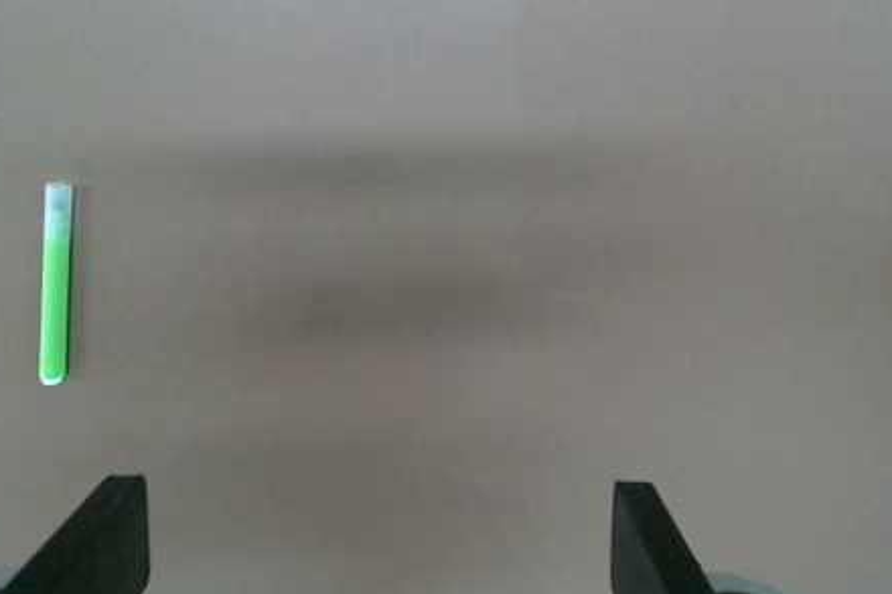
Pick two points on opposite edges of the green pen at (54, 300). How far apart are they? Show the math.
Actual size: about 13.3 cm
Edges: (52, 384), (59, 183)
Size in pixels = sqrt((59 - 52)^2 + (384 - 183)^2) = 201 px
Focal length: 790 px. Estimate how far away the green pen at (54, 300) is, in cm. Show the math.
Distance = focal length * actual size / size in pixels = 790 * 13.3 / 201 = 52.3 cm
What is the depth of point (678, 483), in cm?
54.5
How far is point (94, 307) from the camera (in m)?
0.503
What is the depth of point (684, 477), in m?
0.544
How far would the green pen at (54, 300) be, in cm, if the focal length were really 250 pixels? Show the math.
Distance = focal length * actual size / size in pixels = 250 * 13.3 / 201 = 16.5 cm
